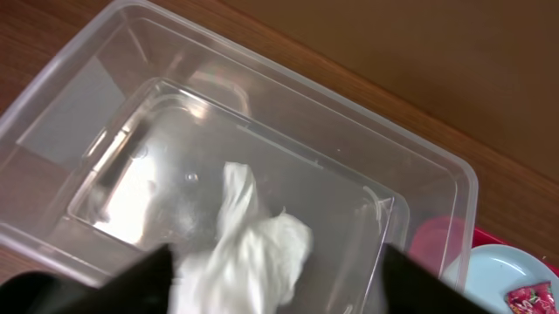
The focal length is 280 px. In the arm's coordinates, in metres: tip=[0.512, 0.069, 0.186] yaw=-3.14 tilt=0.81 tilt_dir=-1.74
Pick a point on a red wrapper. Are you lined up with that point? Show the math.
Red wrapper: pixel (528, 299)
Where the gripper would land, going straight down: (244, 256)
Error right in the picture ≈ 0.309 m
Error up in the picture ≈ -0.040 m
Picture right, in the arm's axes = (cos(yaw), sin(yaw)) = (cos(-3.14), sin(-3.14)) = (-1.000, -0.002)
Picture up, in the arm's axes = (-sin(yaw), cos(yaw)) = (0.002, -1.000)
Move = error right × picture right + error up × picture up = 0.309 × (-1.000, -0.002) + (-0.040) × (0.002, -1.000) = (-0.309, 0.039) m
Goal = tip + move = (0.512, 0.069) + (-0.309, 0.039) = (0.203, 0.108) m
Distance to move = √((-0.309)² + 0.039²) = 0.311 m
Lined up (within 0.02 m)? 0.311 ≥ 0.02, so no
